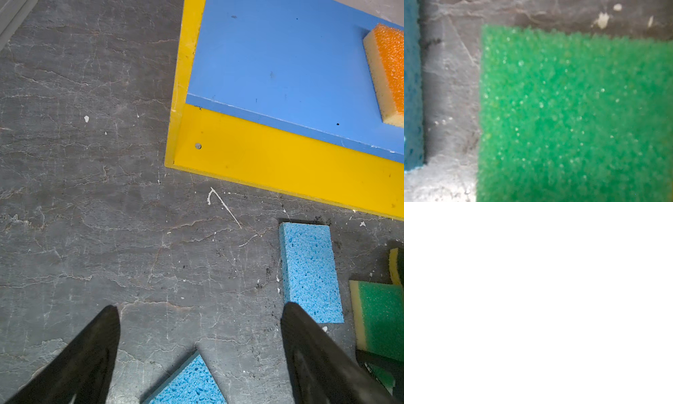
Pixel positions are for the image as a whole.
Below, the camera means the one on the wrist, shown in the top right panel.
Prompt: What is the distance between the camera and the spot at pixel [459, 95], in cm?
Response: ~9.2cm

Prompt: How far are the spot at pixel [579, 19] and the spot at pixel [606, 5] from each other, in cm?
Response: ~1.2cm

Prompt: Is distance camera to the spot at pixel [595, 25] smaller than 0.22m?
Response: yes

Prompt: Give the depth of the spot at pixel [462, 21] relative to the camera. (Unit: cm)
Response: ~9.3cm

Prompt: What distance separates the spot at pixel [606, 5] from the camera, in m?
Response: ~0.088m

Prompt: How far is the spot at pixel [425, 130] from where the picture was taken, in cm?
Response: ~9.5cm

